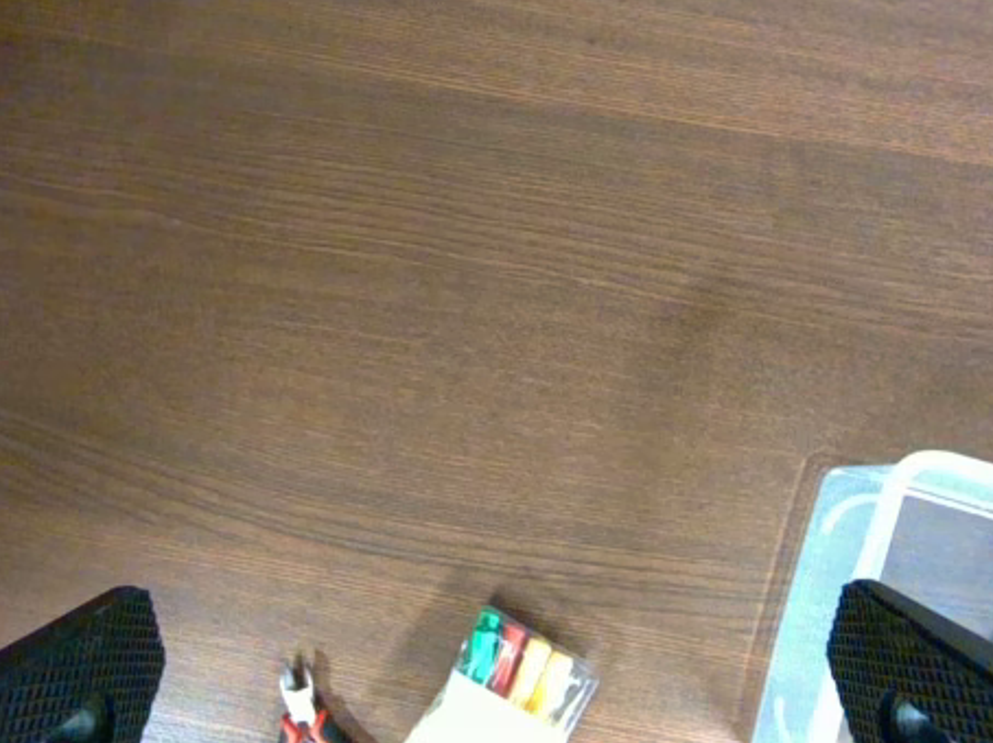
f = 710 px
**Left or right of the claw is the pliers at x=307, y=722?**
Left, I think.

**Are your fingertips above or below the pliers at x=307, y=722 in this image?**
The fingertips appear above the pliers at x=307, y=722 in the image.

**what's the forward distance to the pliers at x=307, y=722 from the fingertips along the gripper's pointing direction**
About 7.2 inches, forward only.

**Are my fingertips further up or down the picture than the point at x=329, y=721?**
In the picture, the fingertips appear further up.

